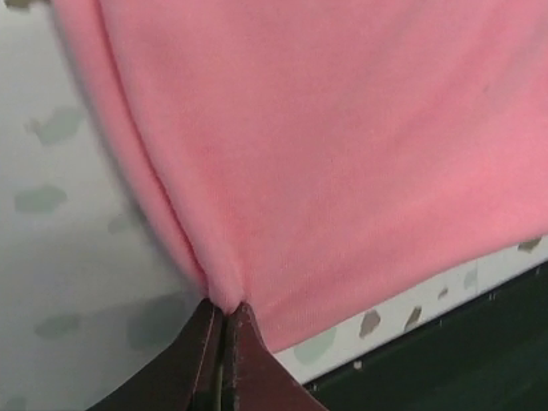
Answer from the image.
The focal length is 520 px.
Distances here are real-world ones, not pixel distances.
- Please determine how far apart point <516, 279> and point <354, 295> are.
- 88 mm.
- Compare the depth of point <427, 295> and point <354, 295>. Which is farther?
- Point <427, 295>.
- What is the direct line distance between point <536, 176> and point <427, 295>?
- 58 mm.
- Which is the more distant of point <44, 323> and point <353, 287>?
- Point <353, 287>.
